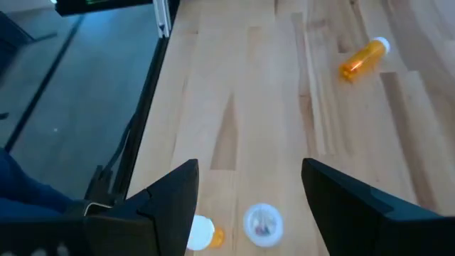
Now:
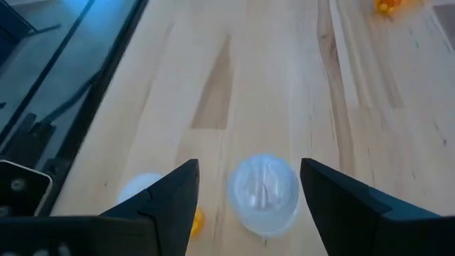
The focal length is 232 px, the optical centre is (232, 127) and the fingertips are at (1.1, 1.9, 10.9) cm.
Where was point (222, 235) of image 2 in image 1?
[237, 247]
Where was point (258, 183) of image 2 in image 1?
[261, 221]
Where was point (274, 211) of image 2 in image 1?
[271, 237]
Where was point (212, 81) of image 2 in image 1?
[222, 131]
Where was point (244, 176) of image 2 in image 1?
[253, 217]
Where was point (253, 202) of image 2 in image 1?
[259, 232]
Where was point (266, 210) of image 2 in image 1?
[266, 236]
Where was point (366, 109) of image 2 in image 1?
[331, 155]
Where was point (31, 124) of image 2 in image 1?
[99, 172]
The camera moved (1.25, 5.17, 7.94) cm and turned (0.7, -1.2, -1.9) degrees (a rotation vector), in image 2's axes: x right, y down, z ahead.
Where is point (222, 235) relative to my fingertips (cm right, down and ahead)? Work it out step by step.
In image 1: (237, 247)
Lens distortion: small
Corrected for the turn = (237, 247) rotated by (-0.7, 1.2, 1.9) degrees = (238, 251)
Shift in x = 238 - 222 = 16 px
Pixels from centre = 238 - 232 = 6 px
Depth = (focal length * move right - pixels from centre * move ahead) / shift = (232 * 1.25 - 6 * 7.94) / 16 = (290 - 47.64) / 16 = 242.36 / 16 = 15.1 cm
Right of the camera = (x - centre x) * depth / focal length = (222 - 232) * 15.1 / 232 = -0.7 cm
Down from the camera = (y - centre y) * depth / focal length = (235 - 127) * 15.1 / 232 = 7.0 cm
Offset = (right, down, depth) - fingertips = (-0.7, 7.0, 15.1) - (1.1, 1.9, 10.9) = (-1.8, 5.1, 4.2) cm
Between the fingers? no
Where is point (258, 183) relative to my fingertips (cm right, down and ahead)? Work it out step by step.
In image 1: (261, 221)
Lens distortion: small
Corrected for the turn = (261, 221) rotated by (-0.7, 1.2, 1.9) degrees = (263, 226)
Shift in y = 226 - 183 = 43 px
Pixels from centre = 226 - 127 = 99 px
Depth = (focal length * move down - pixels from centre * move ahead) / shift = (232 * 5.17 - 99 * 7.94) / 43 = (1199.44 - 786.06) / 43 = 413.38 / 43 = 9.6 cm
Right of the camera = (x - centre x) * depth / focal length = (258 - 232) * 9.6 / 232 = 1.1 cm
Down from the camera = (y - centre y) * depth / focal length = (183 - 127) * 9.6 / 232 = 2.3 cm
Offset = (right, down, depth) - fingertips = (1.1, 2.3, 9.6) - (1.1, 1.9, 10.9) = (0.0, 0.4, -1.3) cm
Between the fingers? yes
